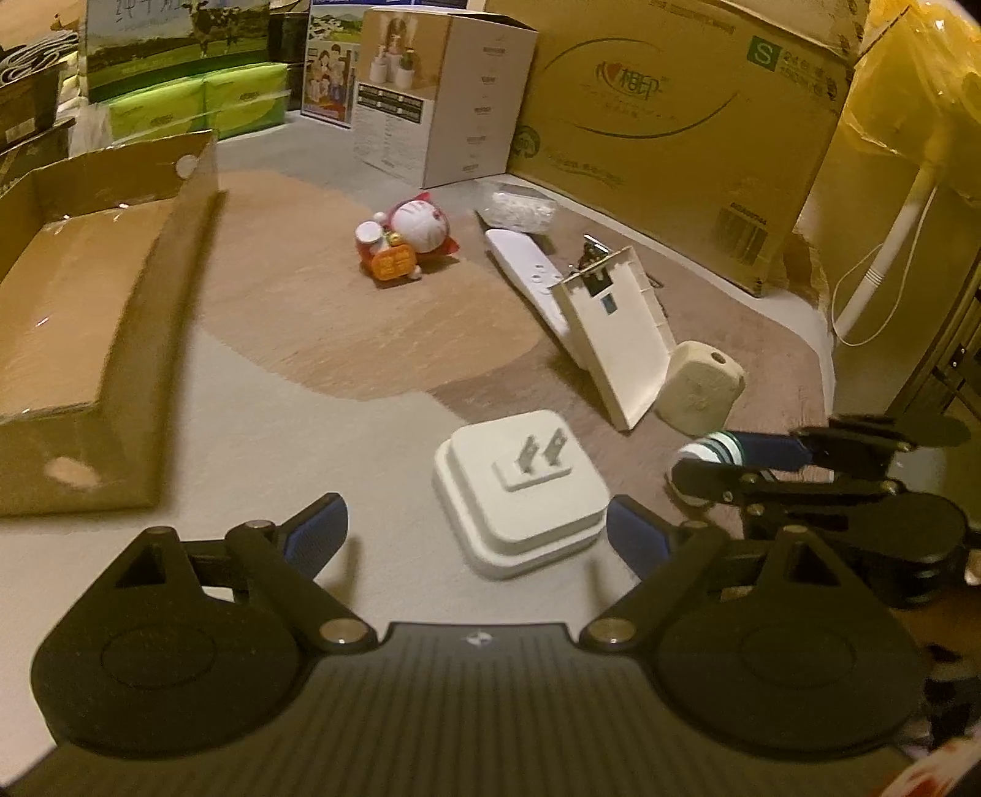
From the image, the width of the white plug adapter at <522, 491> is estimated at 6.4 cm.
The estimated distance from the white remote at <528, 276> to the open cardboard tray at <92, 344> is 28.9 cm.
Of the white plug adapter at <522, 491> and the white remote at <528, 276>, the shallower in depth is the white plug adapter.
